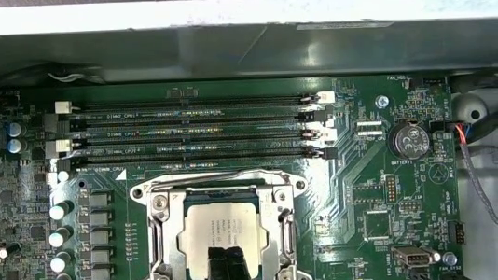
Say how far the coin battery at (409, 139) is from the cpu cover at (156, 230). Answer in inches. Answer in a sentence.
The actual distance between the coin battery and the cpu cover is close to 6.1 inches.
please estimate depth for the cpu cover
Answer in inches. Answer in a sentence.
By my estimate, the cpu cover is 8.2 inches from the camera.
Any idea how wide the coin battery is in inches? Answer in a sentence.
The width of the coin battery is 0.9 inches.
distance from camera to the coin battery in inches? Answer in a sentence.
The distance from the camera to the coin battery is 8.4 inches.
